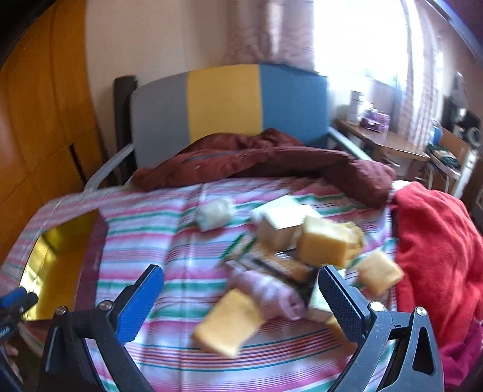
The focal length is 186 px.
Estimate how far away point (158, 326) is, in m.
0.20
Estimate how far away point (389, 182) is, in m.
0.39
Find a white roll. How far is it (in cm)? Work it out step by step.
Pixel: (214, 213)
Opposite edges: (195, 224), (234, 204)
Apparent size = √((234 - 195)² + (224 - 204)²) = 44 px
Physical size ≈ 8.1 cm
Distance = focal length · physical size / apparent size = 186 · 8.1 / 44 = 34.2 cm
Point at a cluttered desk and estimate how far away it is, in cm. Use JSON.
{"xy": [389, 141], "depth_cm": 75.9}
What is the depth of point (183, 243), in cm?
32.6
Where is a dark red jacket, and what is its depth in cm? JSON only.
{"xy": [265, 163], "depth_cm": 46.6}
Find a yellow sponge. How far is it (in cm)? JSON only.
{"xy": [228, 323], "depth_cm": 17.3}
